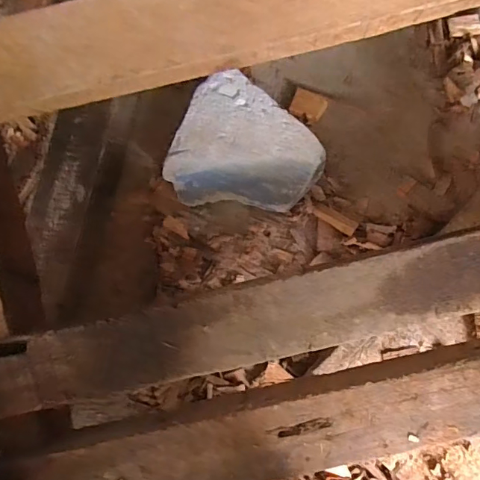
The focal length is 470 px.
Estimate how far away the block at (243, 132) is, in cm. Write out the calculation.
Edge pixels: (195, 89), (311, 187)
Physical size ≈ 15.0 cm
Size in pixels = sqrt((311 - 195)^2 + (187 - 89)^2) = 152 px
Depth = focal length * physical size / size in pixels = 470 * 15.0 / 152 = 46.4 cm
